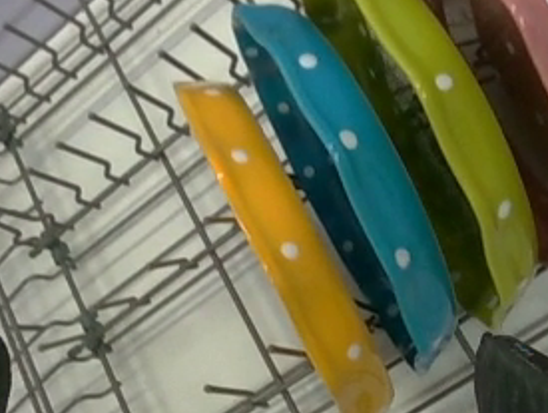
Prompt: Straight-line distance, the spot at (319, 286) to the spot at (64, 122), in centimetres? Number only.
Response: 36.5

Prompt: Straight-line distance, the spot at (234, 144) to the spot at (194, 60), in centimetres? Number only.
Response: 26.9

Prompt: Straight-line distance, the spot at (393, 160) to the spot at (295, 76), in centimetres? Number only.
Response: 4.8

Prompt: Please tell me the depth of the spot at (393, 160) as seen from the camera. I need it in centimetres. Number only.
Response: 29.2

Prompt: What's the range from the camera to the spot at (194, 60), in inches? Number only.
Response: 21.9

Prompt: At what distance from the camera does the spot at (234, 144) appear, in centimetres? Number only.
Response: 30.2

